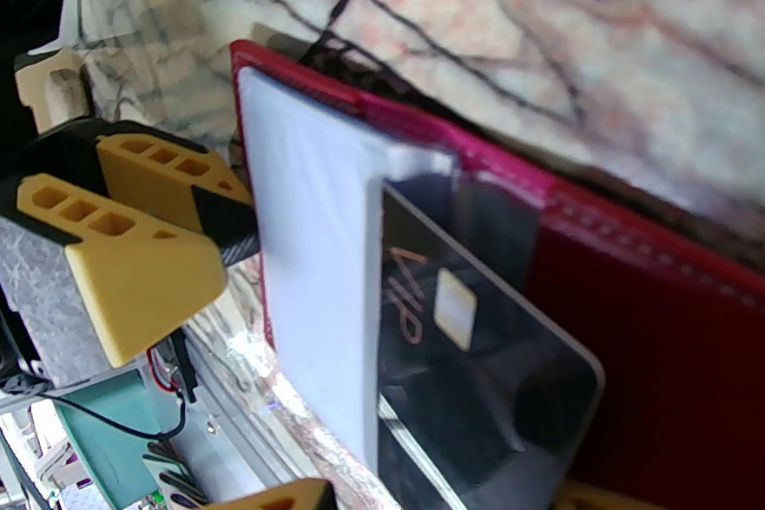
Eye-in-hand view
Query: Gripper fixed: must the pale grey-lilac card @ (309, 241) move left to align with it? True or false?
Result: false
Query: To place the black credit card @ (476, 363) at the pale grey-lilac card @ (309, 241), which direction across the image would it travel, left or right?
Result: left
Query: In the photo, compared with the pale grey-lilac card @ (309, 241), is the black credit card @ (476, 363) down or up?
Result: down
